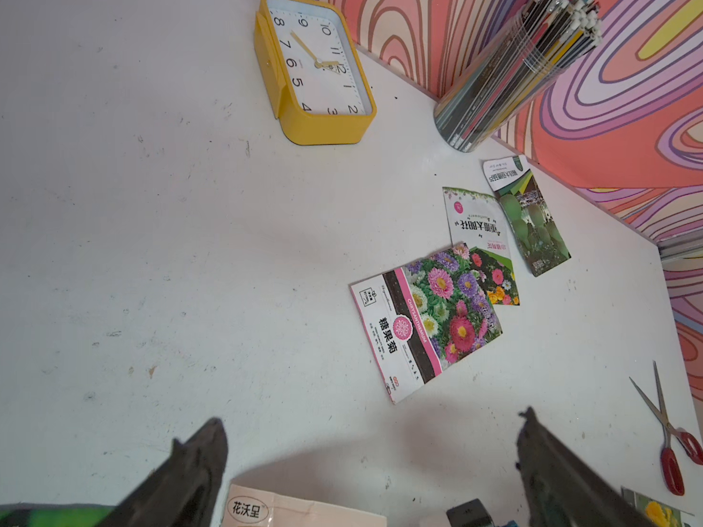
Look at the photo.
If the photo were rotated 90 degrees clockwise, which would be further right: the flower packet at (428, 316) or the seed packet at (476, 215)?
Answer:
the seed packet
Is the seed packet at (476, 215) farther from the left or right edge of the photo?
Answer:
left
